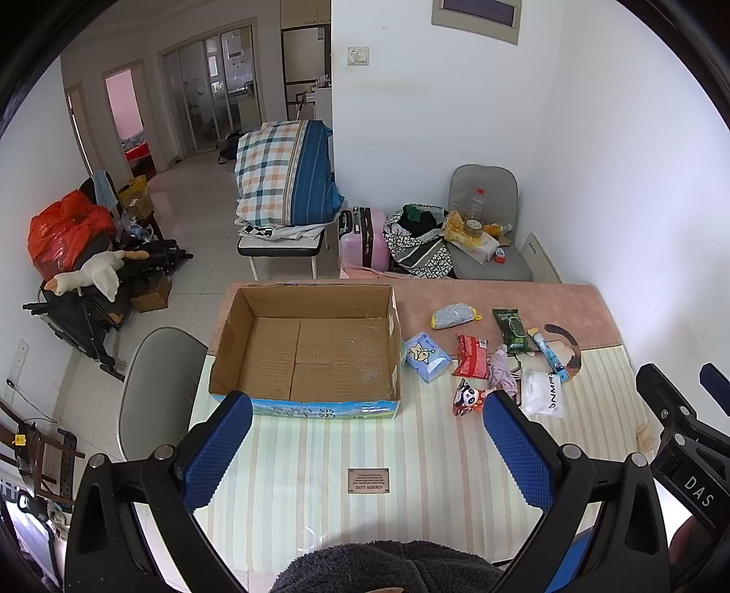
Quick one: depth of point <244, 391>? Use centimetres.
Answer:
around 53.0 cm
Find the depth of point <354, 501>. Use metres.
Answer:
around 0.414 m
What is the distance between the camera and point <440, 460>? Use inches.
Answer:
around 18.2 in
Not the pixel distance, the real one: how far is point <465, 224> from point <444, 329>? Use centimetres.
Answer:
around 79.3 cm
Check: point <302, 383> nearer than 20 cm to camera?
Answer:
no
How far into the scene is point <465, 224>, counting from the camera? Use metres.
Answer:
around 1.231 m
